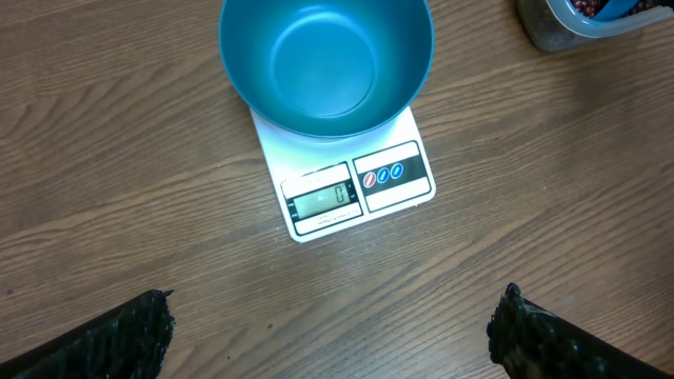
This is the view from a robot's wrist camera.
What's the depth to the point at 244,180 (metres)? 0.348 metres
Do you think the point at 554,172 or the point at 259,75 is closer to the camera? the point at 259,75
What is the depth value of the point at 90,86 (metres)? 0.349 metres
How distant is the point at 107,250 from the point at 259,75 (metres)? 0.225 metres
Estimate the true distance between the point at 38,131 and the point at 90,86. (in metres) 0.066 metres
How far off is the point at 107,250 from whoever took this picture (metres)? 0.331 metres
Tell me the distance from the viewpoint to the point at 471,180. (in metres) 0.363 metres
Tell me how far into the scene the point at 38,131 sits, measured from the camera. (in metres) 0.341 metres
